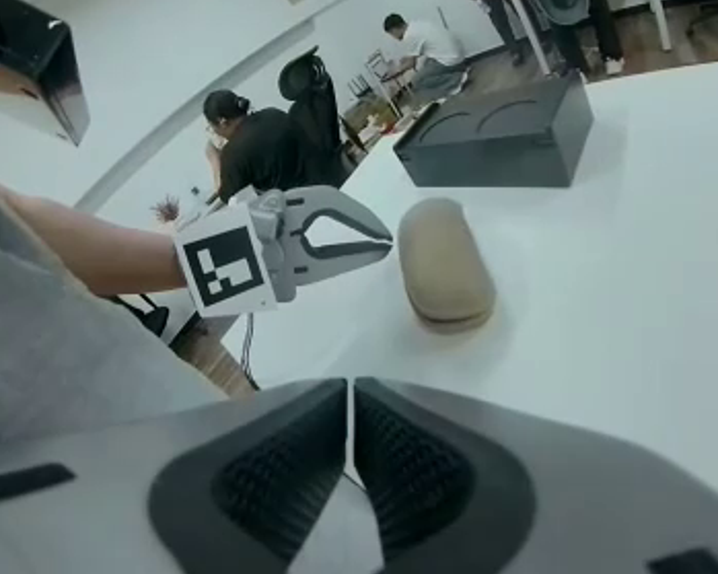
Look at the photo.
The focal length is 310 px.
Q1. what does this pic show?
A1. A gripper with a square marker on it pointing at a tan rounded case on a white table, seen from above another gripper's jaws, with people in the background.

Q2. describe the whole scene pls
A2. A white table holds a tan rounded case and a dark grey box, with a grey gripper bearing a black-and-white square marker reaching in from the left. Another gripper's dark textured jaws are at the bottom of the view. Behind the table there are people in the room, including one in black near an office chair and one in a white top further back.

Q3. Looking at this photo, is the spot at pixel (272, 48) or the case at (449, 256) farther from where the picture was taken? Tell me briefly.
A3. Looks like the spot at pixel (272, 48).

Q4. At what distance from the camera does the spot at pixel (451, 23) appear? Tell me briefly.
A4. I'd estimate 2.29 m.

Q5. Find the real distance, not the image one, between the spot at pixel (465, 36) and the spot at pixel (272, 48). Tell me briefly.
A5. Roughly 1.88 m in a straight line.

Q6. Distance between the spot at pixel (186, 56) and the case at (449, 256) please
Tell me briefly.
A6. I'd say 2.72 m.

